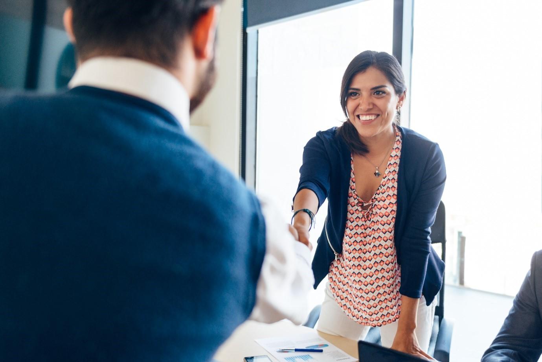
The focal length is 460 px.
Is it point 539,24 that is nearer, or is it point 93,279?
point 93,279

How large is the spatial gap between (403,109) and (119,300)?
8.69 feet

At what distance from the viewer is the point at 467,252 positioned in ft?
9.78

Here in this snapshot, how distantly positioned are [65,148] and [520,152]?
2.72 metres

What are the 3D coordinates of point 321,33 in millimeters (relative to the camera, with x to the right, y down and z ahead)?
(376, -1092, 3402)

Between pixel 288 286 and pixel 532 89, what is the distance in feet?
8.27

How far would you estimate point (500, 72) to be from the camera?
8.75 ft

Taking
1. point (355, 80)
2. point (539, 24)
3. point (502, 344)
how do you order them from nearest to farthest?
1. point (502, 344)
2. point (355, 80)
3. point (539, 24)

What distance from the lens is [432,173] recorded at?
165 cm

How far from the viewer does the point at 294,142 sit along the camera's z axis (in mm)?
3613

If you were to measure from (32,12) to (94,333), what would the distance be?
2.91m

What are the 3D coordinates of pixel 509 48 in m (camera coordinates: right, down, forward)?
(1.37, -0.75, 2.62)

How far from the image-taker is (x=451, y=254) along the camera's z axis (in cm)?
306

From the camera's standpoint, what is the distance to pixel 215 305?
0.50m

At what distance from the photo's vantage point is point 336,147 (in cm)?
177

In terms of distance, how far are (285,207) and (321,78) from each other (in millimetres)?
1065

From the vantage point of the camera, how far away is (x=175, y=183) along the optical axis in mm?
479

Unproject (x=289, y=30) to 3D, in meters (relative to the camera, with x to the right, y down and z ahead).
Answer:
(0.15, -1.19, 3.62)

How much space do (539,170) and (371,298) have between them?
1512 millimetres

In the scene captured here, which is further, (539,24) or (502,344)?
(539,24)

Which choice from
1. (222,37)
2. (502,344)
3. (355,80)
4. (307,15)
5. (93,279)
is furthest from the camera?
(222,37)

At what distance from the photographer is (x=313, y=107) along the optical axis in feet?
11.5

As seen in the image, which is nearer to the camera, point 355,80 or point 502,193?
point 355,80
